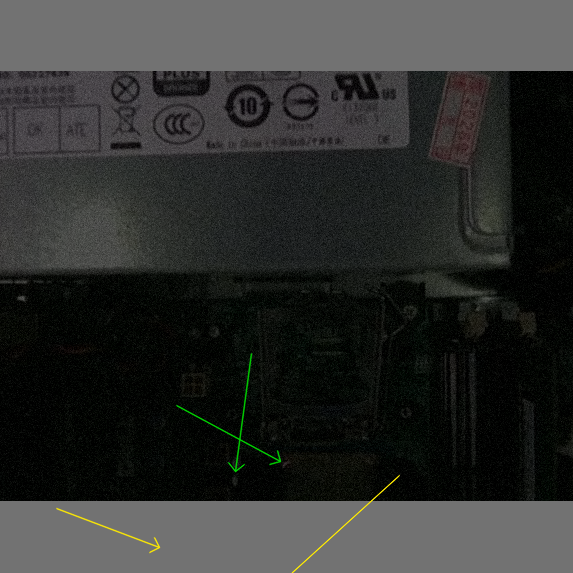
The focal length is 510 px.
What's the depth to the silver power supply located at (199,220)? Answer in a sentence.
That's 3.1 in.
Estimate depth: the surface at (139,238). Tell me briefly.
3.1 in.
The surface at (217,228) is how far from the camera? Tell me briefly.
Close to 3.1 in.
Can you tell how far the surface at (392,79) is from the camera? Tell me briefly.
Approximately 3.1 in.
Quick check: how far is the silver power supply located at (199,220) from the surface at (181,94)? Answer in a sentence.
That's roughly 0.8 in.
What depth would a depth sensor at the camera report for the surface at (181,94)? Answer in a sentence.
Its depth is about 3.1 in.
